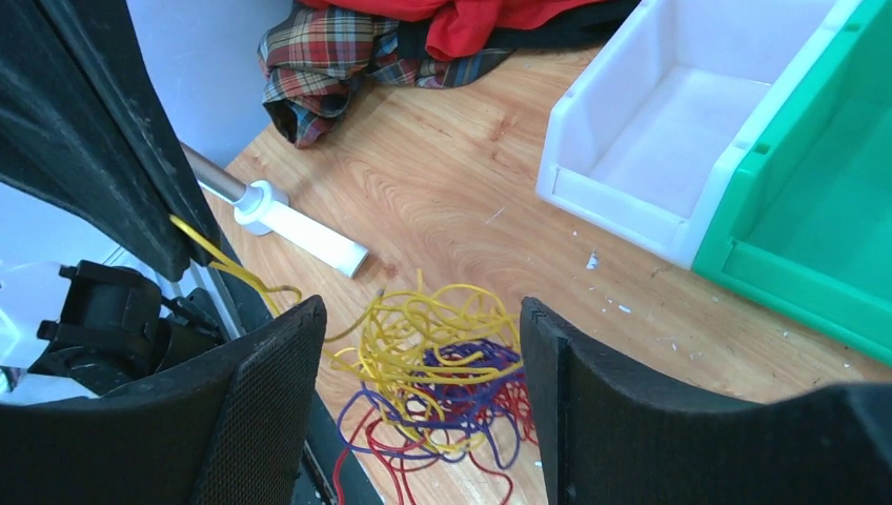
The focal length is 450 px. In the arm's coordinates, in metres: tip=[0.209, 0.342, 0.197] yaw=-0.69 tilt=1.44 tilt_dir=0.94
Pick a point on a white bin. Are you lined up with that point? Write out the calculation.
White bin: pixel (664, 113)
Spot straight below the gripper: (549, 420)
Gap right in the picture ≈ 0.123 m
Gap up in the picture ≈ 0.223 m
Picture right, in the arm's axes = (cos(yaw), sin(yaw)) = (cos(-0.69), sin(-0.69)) = (0.771, -0.637)
Picture up, in the arm's axes = (-sin(yaw), cos(yaw)) = (0.637, 0.771)
Move = gap right × picture right + gap up × picture up = 0.123 × (0.771, -0.637) + 0.223 × (0.637, 0.771) = (0.237, 0.094) m
Goal = tip + move = (0.209, 0.342) + (0.237, 0.094) = (0.446, 0.436) m
Distance to move = √(0.237² + 0.094²) = 0.255 m
Lined up (within 0.02 m)? 0.255 ≥ 0.02, so no
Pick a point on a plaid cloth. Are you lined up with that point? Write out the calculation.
Plaid cloth: pixel (329, 46)
Spot straight below the gripper: (549, 420)
Gap right in the picture ≈ -0.162 m
Gap up in the picture ≈ 0.366 m
Picture right, in the arm's axes = (cos(yaw), sin(yaw)) = (cos(-0.69), sin(-0.69)) = (0.771, -0.637)
Picture up, in the arm's axes = (-sin(yaw), cos(yaw)) = (0.637, 0.771)
Move = gap right × picture right + gap up × picture up = -0.162 × (0.771, -0.637) + 0.366 × (0.637, 0.771) = (0.108, 0.385) m
Goal = tip + move = (0.209, 0.342) + (0.108, 0.385) = (0.317, 0.727) m
Distance to move = √(0.108² + 0.385²) = 0.400 m
Lined up (within 0.02 m)? 0.400 ≥ 0.02, so no
